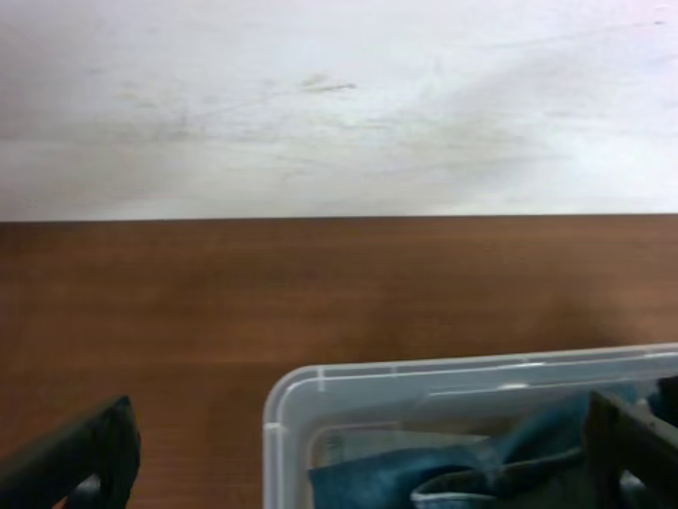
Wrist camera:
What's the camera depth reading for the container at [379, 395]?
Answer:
28.5 cm
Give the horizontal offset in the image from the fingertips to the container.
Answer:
right 1.1 cm
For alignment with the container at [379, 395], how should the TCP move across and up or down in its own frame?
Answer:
right 1.1 cm and down 13.1 cm
